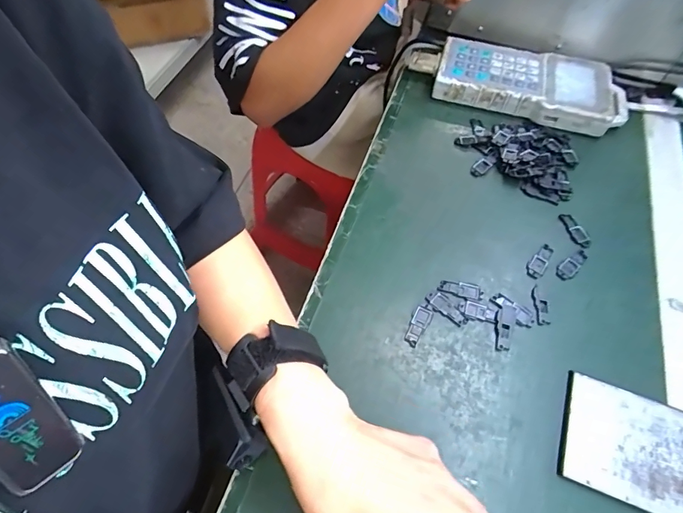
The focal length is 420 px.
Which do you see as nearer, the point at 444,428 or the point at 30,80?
the point at 30,80

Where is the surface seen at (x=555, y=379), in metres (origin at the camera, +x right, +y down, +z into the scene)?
(0.172, 0.099, 0.342)

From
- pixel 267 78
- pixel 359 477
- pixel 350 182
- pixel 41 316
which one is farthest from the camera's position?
pixel 350 182

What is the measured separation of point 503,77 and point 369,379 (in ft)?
1.285

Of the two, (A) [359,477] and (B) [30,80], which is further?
(A) [359,477]

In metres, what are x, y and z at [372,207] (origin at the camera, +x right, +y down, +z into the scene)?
(0.032, -0.050, 0.425)

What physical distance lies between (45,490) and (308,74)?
20.10 inches

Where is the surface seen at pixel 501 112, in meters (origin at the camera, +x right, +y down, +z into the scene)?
(0.192, -0.172, 0.507)

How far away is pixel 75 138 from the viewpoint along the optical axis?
0.184m

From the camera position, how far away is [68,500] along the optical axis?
0.608 feet

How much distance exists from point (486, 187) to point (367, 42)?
42.3 centimetres

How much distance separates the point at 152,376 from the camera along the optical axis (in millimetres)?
213

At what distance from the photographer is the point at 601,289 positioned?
38.4 cm

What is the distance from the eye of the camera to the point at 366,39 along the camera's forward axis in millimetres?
735

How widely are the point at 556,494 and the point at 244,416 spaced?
0.748ft

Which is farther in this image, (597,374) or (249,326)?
(597,374)

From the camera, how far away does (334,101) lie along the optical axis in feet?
2.310

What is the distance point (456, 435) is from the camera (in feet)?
1.048

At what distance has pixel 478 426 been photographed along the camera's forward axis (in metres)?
0.323

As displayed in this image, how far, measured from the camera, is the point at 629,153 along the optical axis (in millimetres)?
456

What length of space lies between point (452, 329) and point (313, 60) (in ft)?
1.264

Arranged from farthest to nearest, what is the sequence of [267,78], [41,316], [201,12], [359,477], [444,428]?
1. [201,12]
2. [267,78]
3. [444,428]
4. [359,477]
5. [41,316]

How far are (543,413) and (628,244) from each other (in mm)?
199
